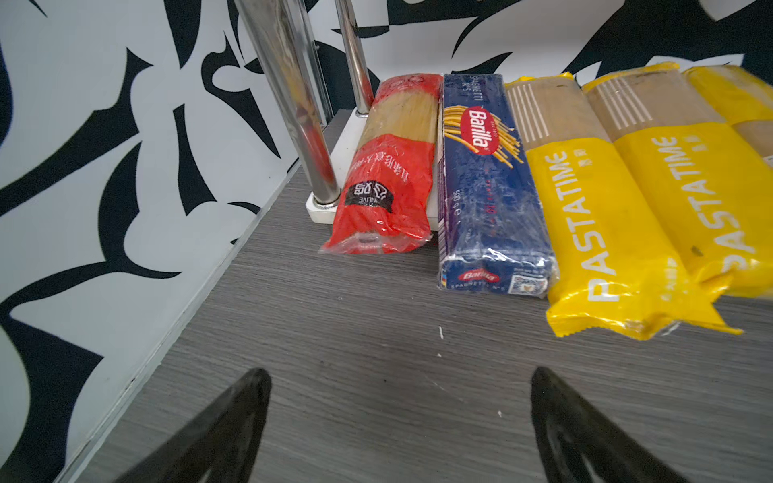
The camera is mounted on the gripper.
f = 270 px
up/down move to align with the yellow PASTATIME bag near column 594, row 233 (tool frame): 1.0 cm up
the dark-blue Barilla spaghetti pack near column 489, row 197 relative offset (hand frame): 6.6 cm to the right, then 2.5 cm up, then 11.3 cm forward
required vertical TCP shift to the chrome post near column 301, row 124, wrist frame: 6.4 cm up
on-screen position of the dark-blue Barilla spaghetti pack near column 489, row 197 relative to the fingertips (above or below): above
